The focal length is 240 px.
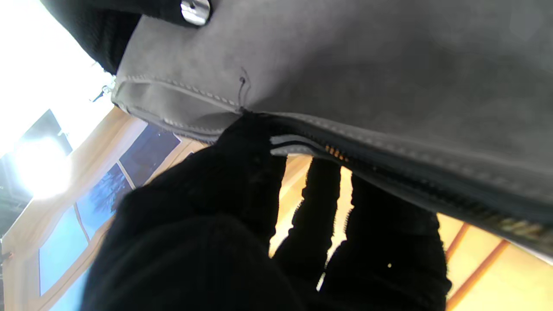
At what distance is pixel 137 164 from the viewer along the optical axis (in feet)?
2.712

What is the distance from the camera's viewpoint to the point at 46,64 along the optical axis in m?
0.871

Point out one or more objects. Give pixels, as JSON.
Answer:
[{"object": "zip", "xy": [389, 172]}]

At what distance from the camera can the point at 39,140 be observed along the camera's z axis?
3.856 m

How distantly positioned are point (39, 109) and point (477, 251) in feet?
4.798

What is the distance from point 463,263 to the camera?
42.7 centimetres

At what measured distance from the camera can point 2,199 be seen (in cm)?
265.5

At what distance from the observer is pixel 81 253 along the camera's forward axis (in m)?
0.719

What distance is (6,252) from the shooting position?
34.25 inches

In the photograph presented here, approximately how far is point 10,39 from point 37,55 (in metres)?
0.088

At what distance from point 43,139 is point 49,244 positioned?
4.482 metres

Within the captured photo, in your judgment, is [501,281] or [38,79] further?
[38,79]

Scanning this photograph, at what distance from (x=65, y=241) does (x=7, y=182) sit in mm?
3459

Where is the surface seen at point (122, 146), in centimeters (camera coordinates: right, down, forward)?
(-58.9, -4.5, 90.5)

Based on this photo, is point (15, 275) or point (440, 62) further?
point (15, 275)

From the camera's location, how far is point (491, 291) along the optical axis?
0.396 metres

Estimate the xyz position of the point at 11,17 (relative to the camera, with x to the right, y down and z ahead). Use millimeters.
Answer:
(-831, -443, 719)

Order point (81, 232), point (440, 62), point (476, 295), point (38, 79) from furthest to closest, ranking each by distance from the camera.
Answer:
1. point (38, 79)
2. point (81, 232)
3. point (476, 295)
4. point (440, 62)
